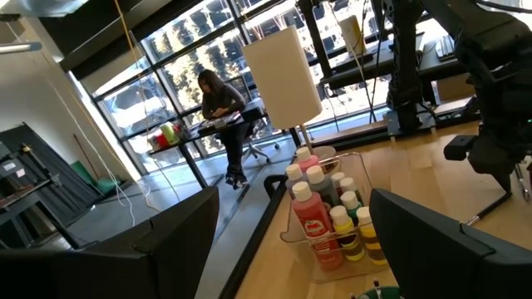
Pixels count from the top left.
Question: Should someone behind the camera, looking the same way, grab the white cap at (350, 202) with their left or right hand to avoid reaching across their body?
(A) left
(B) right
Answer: B

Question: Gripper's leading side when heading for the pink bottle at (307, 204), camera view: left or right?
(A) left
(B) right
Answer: B

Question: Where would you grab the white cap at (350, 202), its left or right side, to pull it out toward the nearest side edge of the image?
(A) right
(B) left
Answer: A

